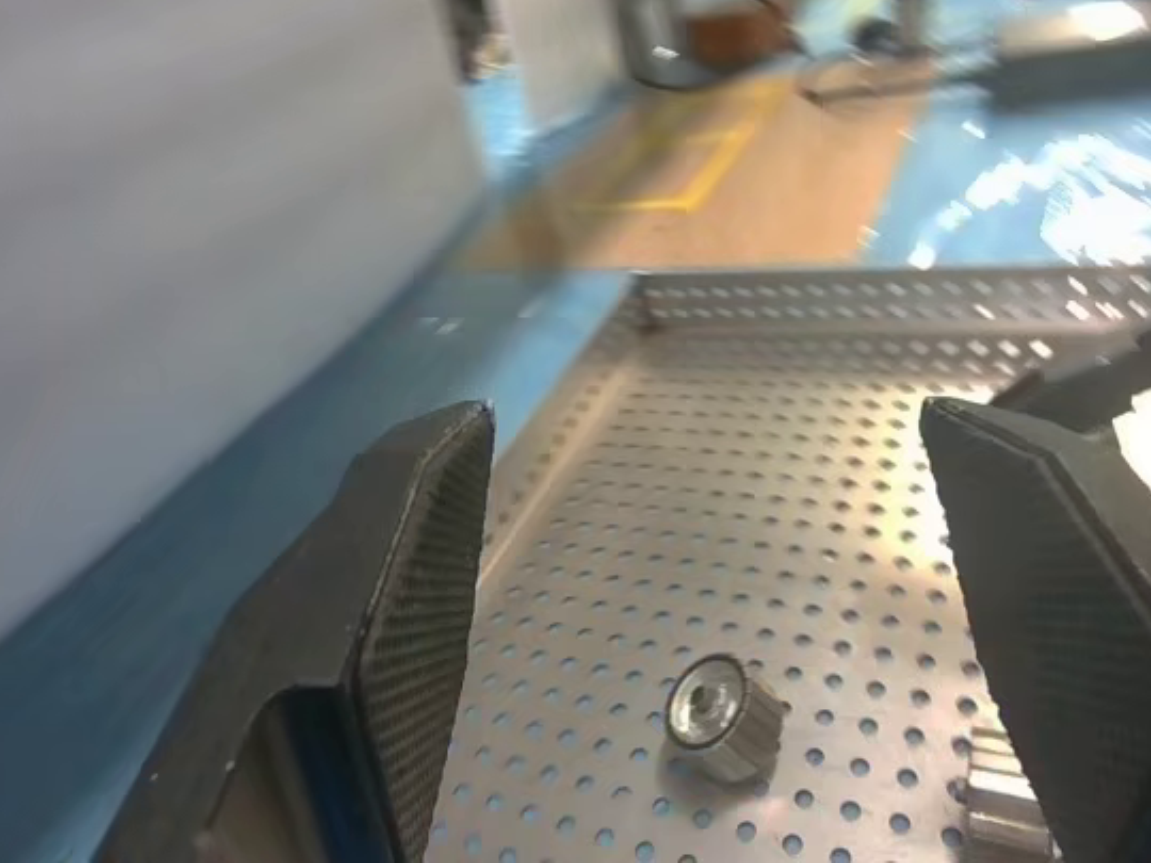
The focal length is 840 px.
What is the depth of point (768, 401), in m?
0.448
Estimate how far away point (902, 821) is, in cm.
25.4
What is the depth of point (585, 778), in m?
0.294
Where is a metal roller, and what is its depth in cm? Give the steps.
Pixel: (725, 719)
Opposite edges: (681, 676), (771, 766)
Apparent span = sqrt((771 - 681)^2 + (766 - 676)^2) = 127 px
Actual span ≈ 4.1 cm
Depth = focal length * actual span / apparent span = 840 * 4.1 / 127 = 27.1 cm
